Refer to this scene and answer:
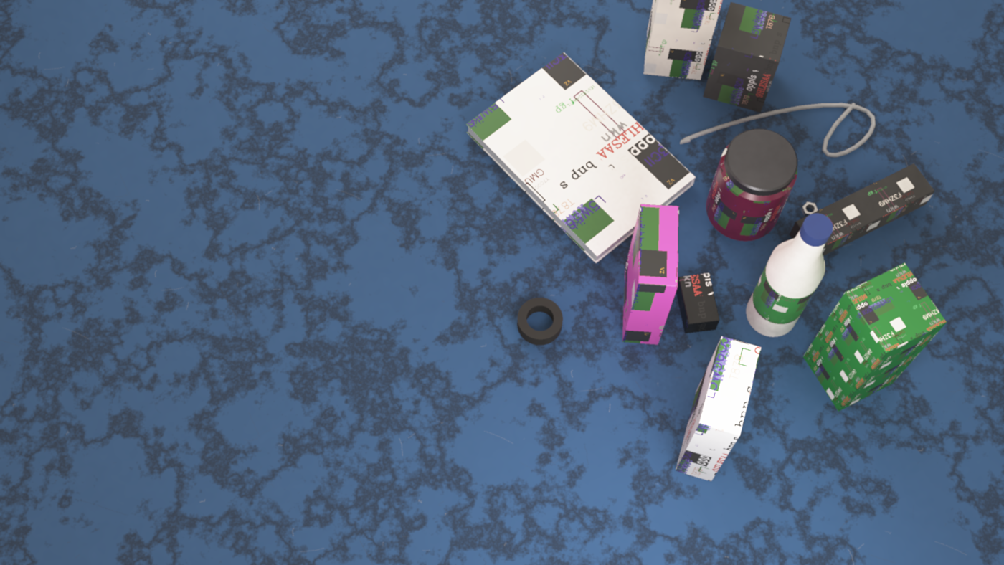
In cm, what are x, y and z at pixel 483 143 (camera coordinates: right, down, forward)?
(-2.3, -17.4, 155.7)

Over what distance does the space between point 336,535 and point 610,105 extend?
0.63m

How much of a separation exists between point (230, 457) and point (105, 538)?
0.16 meters

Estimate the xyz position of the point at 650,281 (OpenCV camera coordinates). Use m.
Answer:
(0.156, -0.001, 1.311)

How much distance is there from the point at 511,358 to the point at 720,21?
552 mm

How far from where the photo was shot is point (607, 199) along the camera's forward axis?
4.982 ft

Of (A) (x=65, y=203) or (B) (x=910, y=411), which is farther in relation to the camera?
(A) (x=65, y=203)

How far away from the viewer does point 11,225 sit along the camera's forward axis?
1.52 m

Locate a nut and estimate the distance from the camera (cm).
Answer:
(809, 206), 153.6 cm

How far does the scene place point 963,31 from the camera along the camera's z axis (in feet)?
5.41

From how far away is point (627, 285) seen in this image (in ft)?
4.73

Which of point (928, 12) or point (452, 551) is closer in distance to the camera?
point (452, 551)

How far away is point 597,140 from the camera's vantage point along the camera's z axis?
1552mm

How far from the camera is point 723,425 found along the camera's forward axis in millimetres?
1241

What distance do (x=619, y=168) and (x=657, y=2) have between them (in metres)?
0.20

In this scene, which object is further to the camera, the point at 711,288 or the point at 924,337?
the point at 711,288

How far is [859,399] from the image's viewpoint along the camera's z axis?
4.681 feet

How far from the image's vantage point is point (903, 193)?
1.51m
